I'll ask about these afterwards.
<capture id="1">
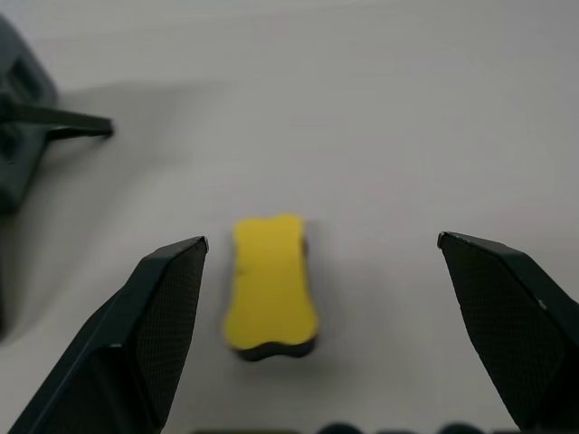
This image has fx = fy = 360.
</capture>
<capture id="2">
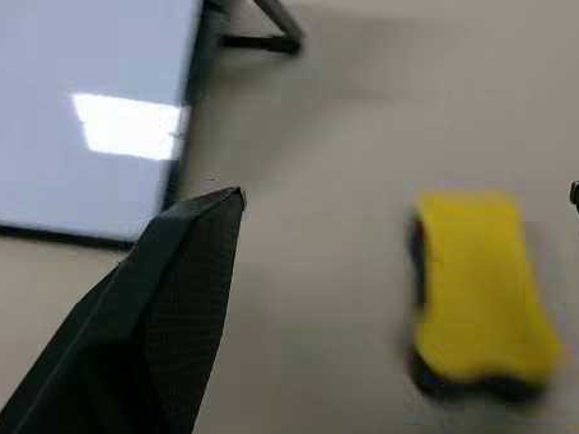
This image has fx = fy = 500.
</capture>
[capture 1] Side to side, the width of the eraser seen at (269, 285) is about 0.031 m.
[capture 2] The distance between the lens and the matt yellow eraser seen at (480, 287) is 0.156 m.
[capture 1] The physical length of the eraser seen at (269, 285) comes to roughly 0.059 m.
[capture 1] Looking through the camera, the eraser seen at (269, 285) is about 0.144 m away.
